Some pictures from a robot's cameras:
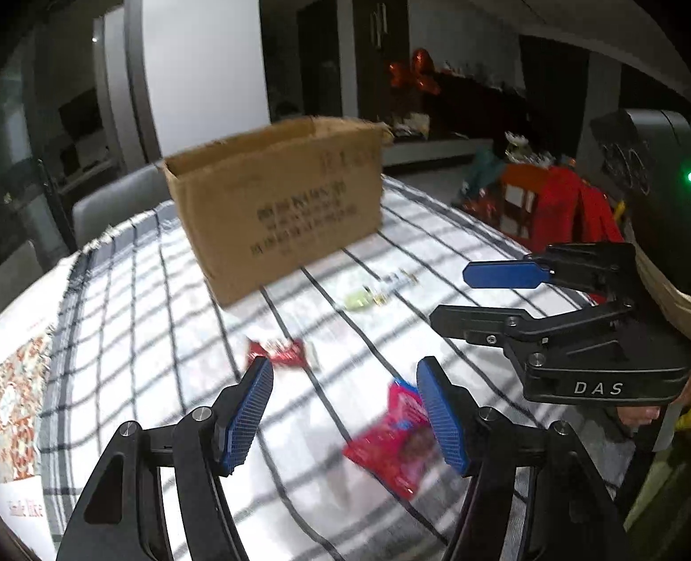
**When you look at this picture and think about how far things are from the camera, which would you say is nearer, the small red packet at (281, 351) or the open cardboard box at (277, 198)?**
The small red packet is nearer.

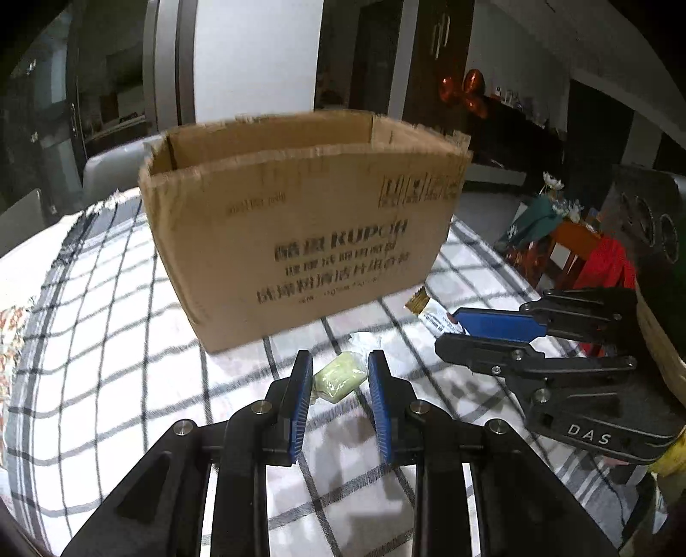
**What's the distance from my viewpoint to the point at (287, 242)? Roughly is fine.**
The depth is 16 centimeters.

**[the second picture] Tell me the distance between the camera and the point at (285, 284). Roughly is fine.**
Close to 18 centimeters.

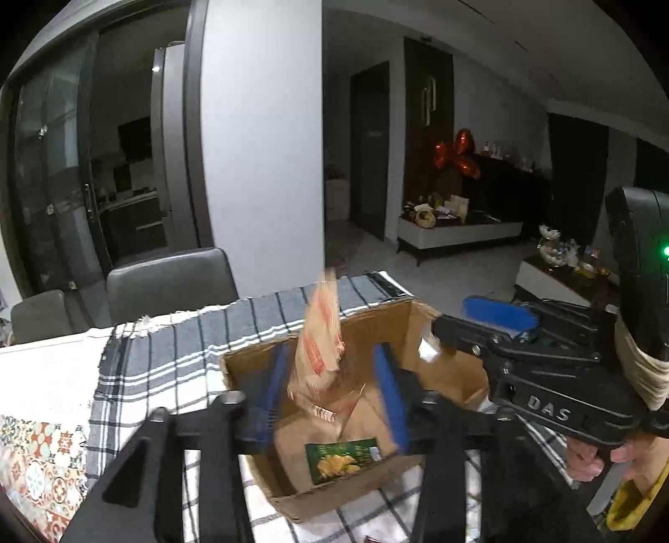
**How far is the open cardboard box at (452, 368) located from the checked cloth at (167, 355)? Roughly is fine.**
48 centimeters

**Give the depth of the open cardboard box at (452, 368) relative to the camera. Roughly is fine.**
I'd estimate 27 centimeters.

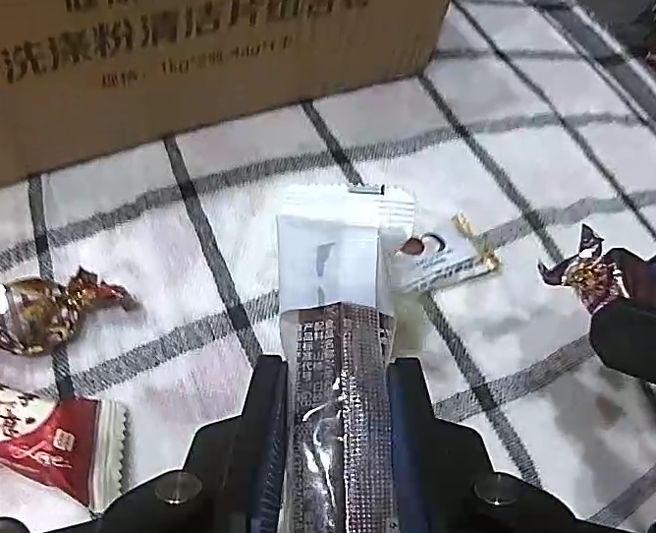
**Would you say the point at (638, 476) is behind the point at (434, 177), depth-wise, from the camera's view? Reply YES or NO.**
NO.

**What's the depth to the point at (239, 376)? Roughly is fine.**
Around 18 centimeters.

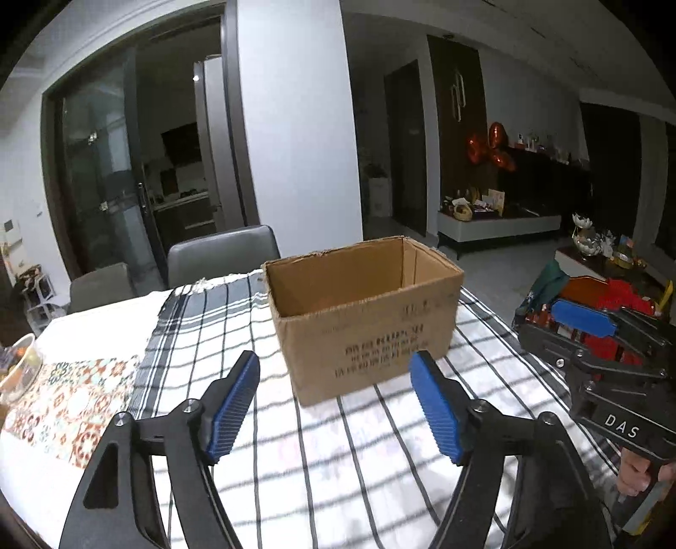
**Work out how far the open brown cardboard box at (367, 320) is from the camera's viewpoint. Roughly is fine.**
Somewhere near 28 centimeters.

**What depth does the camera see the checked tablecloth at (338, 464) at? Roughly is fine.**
Somewhere near 25 centimeters.

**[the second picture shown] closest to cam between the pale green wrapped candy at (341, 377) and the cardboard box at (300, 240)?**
The pale green wrapped candy, it seems.

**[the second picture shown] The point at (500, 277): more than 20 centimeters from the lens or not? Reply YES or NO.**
YES.

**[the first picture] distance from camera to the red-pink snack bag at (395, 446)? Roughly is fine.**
Depth: 15 centimeters.

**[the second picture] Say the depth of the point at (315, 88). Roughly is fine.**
The depth is 103 centimeters.

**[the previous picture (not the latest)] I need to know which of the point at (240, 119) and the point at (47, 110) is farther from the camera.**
The point at (240, 119), by depth.

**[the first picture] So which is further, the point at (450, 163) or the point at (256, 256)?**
Probably the point at (450, 163).

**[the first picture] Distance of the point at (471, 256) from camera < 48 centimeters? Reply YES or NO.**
YES.

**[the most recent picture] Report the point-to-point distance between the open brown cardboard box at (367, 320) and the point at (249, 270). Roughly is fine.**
Straight line: 56 centimeters.

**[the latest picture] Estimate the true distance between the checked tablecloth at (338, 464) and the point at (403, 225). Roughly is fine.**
It comes to 338 centimeters.

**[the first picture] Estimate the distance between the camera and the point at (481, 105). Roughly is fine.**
About 262 centimeters.

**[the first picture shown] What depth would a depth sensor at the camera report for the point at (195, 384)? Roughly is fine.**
21 centimeters, roughly.

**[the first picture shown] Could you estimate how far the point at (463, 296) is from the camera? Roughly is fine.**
I'd estimate 28 centimeters.

